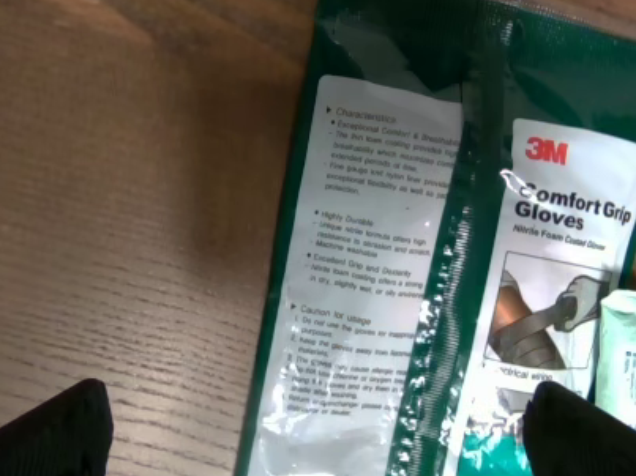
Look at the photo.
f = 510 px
The z-distance from the camera to point (291,257) is 0.179 m.
Measured from the camera, the closer of point (338,106) and point (32,429) is point (32,429).
Relative to the camera, point (445,345) sits at a depth of 0.182 m.
Point (21,21) has a depth from the camera of 0.172 m.
Straight-line distance, point (265,252) to point (338,106): 0.058 m.
As far as I can tell, point (265,252) is 0.187 m from the camera.
The depth of point (114,278) is 0.181 m.
